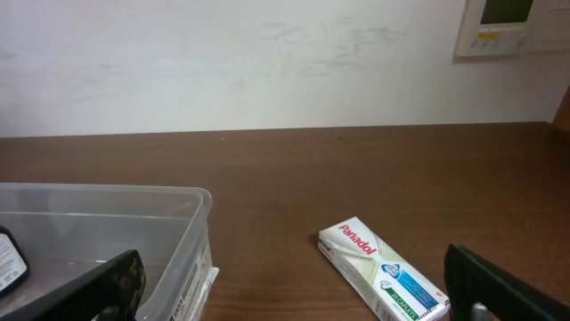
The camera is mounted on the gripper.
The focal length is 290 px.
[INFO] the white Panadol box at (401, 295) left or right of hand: Right
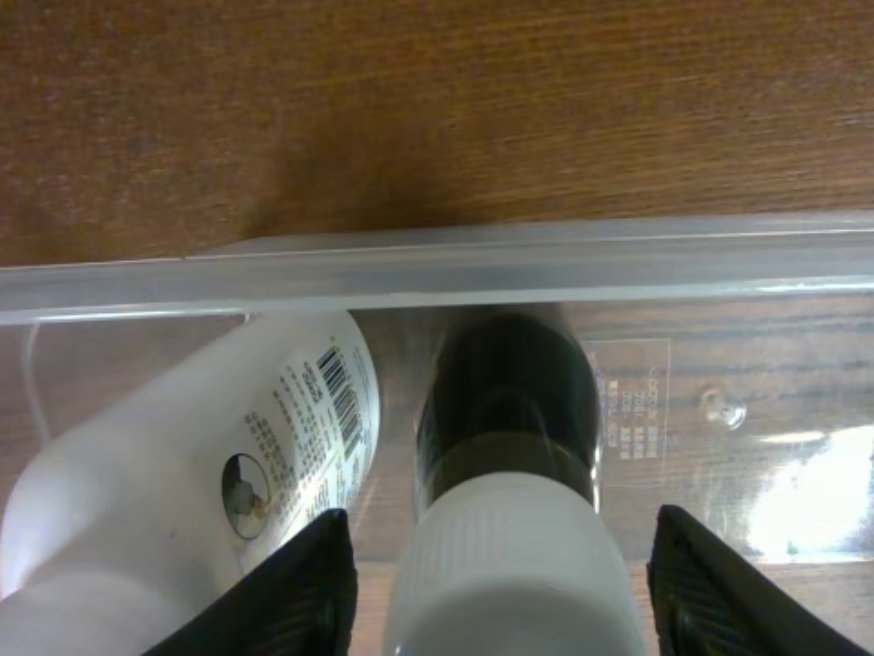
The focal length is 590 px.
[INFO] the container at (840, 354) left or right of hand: Right
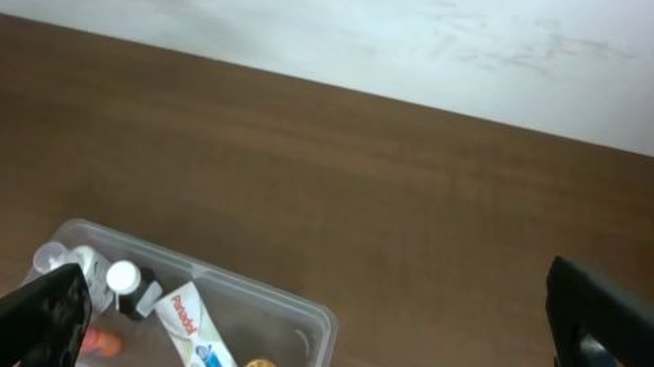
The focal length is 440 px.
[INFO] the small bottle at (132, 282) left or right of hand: Left
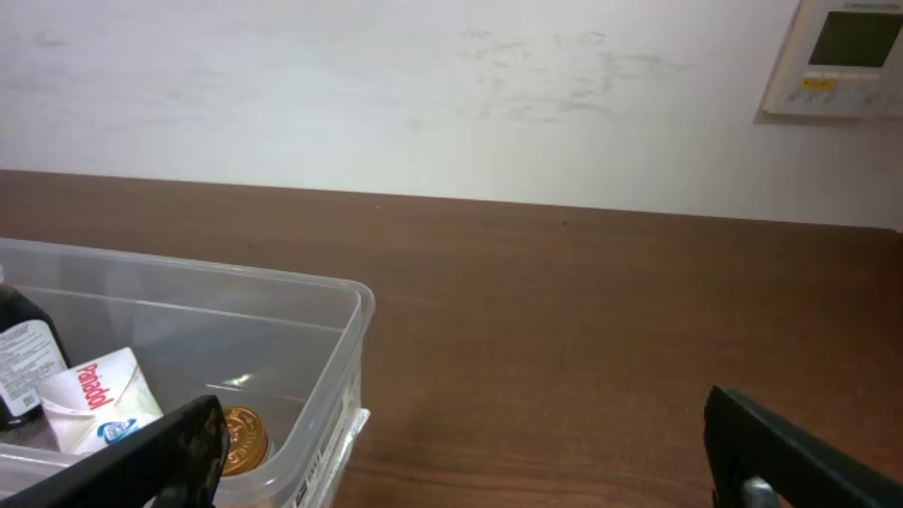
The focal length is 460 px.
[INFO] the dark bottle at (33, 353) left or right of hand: Left
